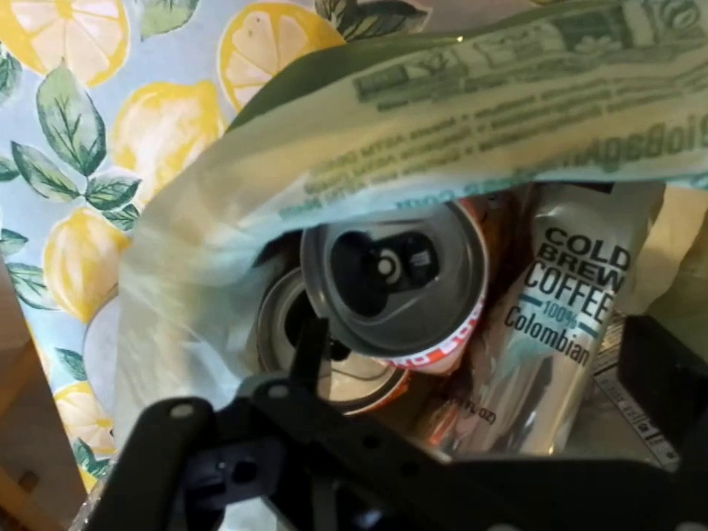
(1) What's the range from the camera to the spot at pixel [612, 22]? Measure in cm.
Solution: Depth: 12.0 cm.
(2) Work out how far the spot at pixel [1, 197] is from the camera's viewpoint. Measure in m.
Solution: Looks like 0.338 m.
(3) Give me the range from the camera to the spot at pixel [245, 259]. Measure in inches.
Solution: I'd estimate 4.8 in.
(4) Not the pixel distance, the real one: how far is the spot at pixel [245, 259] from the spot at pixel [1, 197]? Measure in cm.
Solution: That's roughly 28.9 cm.
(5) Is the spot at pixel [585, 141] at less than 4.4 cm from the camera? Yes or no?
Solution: No.
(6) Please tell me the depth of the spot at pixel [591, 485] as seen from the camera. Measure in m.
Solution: Its depth is about 0.087 m.
